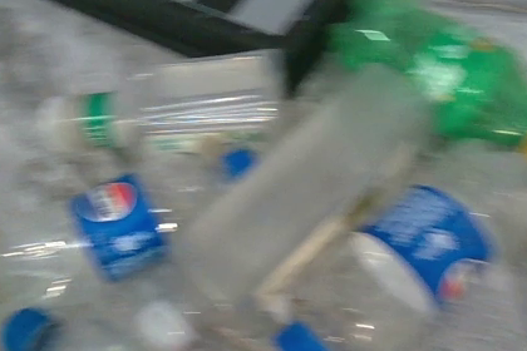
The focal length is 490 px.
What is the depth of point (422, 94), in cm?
27.6
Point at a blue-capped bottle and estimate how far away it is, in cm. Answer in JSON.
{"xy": [370, 292], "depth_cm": 23.6}
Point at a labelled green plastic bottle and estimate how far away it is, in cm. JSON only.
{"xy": [478, 88], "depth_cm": 27.3}
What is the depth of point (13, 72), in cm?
42.7
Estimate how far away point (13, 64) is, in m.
0.43
